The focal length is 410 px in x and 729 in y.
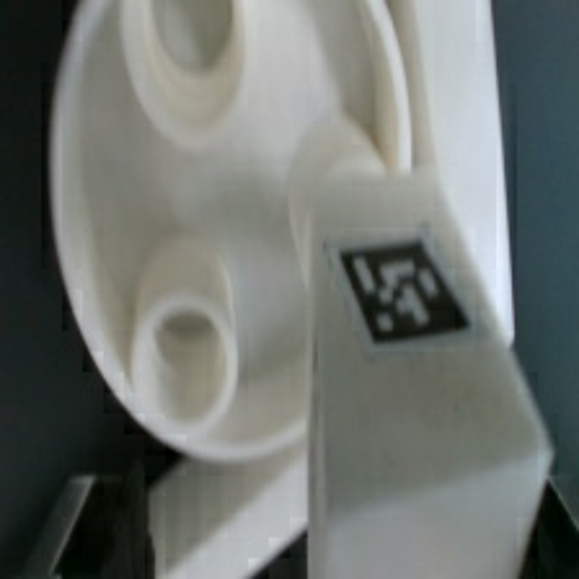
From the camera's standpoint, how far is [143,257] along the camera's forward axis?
138 millimetres

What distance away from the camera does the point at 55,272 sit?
143mm

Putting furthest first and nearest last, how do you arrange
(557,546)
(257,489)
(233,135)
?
(257,489), (233,135), (557,546)

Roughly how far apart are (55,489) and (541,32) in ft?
0.712

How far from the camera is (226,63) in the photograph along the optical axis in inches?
4.83

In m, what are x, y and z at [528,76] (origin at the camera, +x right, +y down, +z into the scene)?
(0.089, -0.044, 0.155)

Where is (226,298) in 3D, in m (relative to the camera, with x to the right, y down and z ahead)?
(-0.023, 0.003, 0.136)

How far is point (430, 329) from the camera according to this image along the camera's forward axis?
7.8cm

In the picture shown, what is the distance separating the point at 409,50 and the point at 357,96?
23 millimetres

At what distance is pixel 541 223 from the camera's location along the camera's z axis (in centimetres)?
17.8

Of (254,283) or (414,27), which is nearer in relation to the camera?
(414,27)

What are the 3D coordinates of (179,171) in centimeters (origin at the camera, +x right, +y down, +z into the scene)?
(-3.7, -2.0, 13.1)

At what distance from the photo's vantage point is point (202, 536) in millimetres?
157

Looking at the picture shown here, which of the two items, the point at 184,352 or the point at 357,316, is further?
the point at 184,352

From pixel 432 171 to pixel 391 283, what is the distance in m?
0.050

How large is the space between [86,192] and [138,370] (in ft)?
0.116

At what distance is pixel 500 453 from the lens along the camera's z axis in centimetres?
6.2

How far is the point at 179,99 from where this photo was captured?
11.9 cm

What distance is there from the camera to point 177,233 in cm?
13.6

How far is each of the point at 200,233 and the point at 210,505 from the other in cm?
6.3

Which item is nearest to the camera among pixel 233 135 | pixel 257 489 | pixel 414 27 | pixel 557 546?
pixel 557 546

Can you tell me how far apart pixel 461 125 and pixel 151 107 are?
0.294ft

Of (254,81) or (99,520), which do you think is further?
(254,81)
